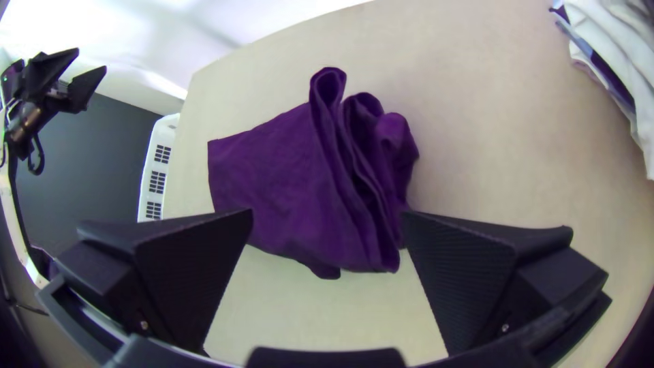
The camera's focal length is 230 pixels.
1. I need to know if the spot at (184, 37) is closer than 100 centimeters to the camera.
Yep
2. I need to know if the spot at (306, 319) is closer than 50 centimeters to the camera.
Yep
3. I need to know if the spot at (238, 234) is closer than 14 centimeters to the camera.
Yep
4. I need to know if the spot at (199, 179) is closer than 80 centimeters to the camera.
Yep
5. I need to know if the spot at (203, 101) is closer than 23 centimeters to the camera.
Nope
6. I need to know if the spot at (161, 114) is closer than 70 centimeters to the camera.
Nope
